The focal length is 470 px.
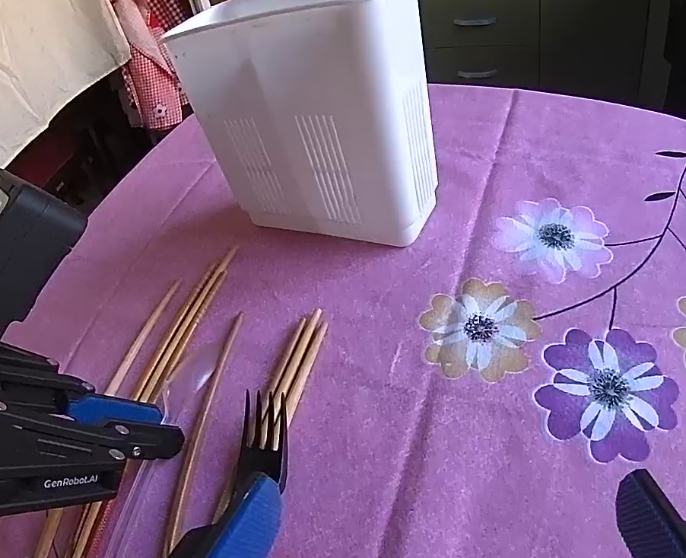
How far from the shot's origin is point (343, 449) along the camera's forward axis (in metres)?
0.210

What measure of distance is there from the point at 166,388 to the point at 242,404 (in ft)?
0.191

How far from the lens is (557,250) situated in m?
0.256

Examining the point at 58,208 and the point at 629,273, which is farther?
the point at 629,273

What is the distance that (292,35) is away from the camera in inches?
7.84

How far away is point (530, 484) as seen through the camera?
0.569ft

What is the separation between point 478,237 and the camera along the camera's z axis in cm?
27.9

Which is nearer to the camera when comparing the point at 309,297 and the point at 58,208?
the point at 58,208

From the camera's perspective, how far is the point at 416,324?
0.810 ft

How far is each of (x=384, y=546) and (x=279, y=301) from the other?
6.24 inches

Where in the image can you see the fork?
(257,465)

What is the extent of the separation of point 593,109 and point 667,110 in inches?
48.14

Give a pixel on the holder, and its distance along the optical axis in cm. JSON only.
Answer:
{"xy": [318, 115], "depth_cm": 23.4}

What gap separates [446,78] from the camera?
5.504 feet

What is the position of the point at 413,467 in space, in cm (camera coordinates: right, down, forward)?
(2.9, 8.3, 19.3)

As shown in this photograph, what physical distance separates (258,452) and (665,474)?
0.189m

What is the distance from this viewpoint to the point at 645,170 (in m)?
0.291

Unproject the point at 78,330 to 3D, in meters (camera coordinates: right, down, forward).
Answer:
(-0.215, 0.031, 0.333)

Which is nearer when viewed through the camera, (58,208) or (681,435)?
(58,208)
